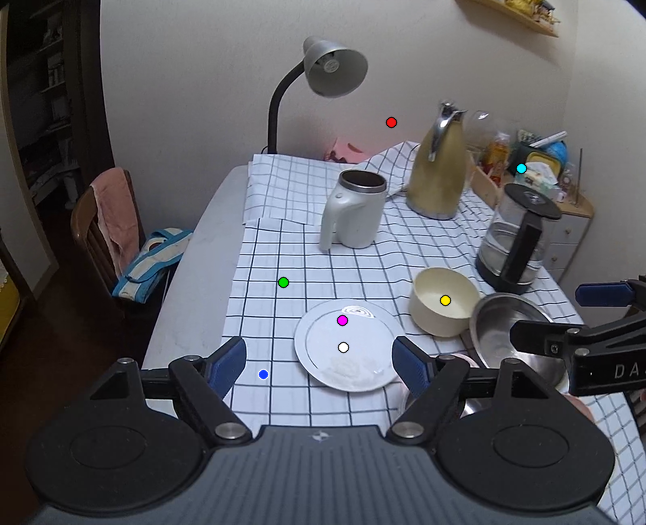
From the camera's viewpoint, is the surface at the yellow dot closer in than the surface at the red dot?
yes
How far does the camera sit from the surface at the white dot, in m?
Roughly 0.398 metres from the viewpoint.
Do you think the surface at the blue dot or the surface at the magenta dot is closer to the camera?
The surface at the blue dot is closer to the camera.
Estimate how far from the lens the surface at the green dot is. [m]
That's 0.492 metres.
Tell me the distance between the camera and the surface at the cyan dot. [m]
It's roughly 0.899 metres from the lens.
